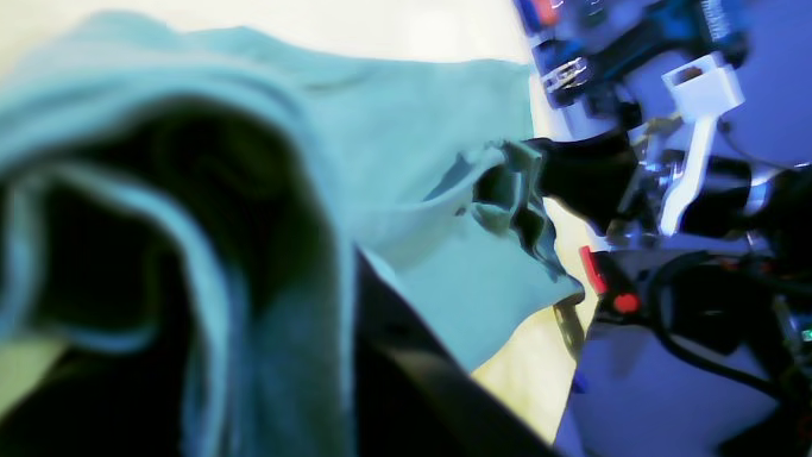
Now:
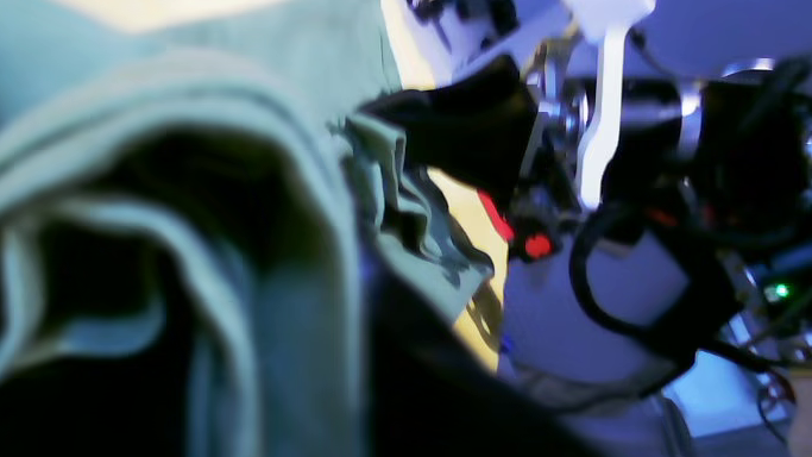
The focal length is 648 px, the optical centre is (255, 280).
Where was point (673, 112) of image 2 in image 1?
[744, 183]
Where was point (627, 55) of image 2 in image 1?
[714, 137]
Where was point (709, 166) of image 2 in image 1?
[770, 229]
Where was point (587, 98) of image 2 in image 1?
[678, 163]
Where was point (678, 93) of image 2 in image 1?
[750, 170]
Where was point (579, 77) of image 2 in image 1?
[675, 149]
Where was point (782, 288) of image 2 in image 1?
out of view
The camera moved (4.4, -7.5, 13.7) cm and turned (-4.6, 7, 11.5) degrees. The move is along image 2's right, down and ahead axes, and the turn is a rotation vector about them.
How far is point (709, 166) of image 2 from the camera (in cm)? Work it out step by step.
Match in image 1: (770, 229)
Lens distortion: small
With the camera's turn undone = (770, 229) rotated by (4.6, -7, -11.5) degrees = (635, 95)
Disparity in x = 635 - 709 = -74 px
Pixels from centre = 635 - 255 = 380 px
Depth = (focal length * move right - pixels from centre * move ahead) / disparity = (648 * 4.4 - 380 * 13.7) / (-74) = (2851.2 - 5206) / (-74) = -2354.8 / (-74) = 31.8 cm
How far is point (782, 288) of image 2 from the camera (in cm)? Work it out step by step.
Match in image 1: out of view, so can't triangulate
Estimated depth ~ 33.2 cm
